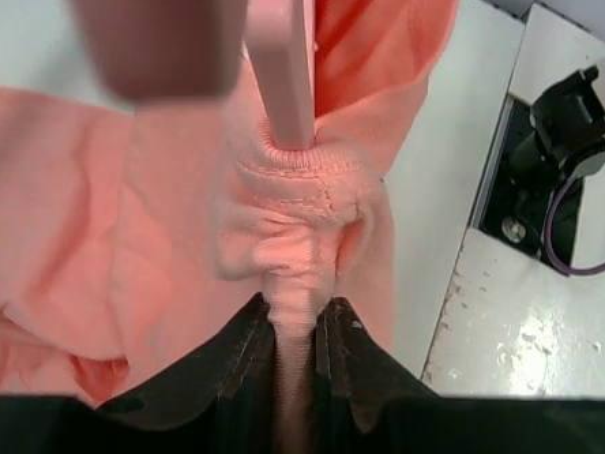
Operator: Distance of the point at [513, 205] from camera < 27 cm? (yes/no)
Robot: no
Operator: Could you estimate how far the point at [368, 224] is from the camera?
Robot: 12.6 cm
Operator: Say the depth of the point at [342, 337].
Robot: 10.6 cm
